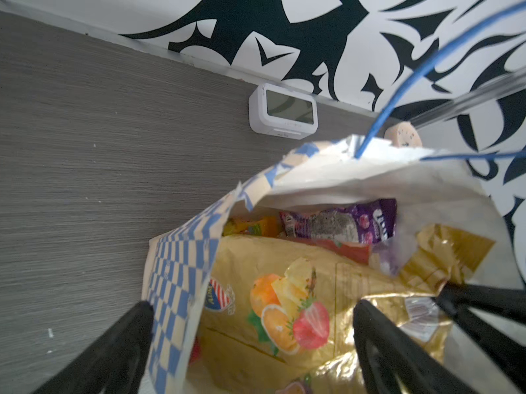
The depth of the white digital clock relative to the purple packet, from the camera's perspective: farther.
Decreasing the gripper's distance from the purple packet requires a lateral move to the right.
Sliding the white digital clock over to the purple packet would move it in the image in this vertical direction: down.
To come in line with the gripper, the white digital clock has to travel across the image to the left.
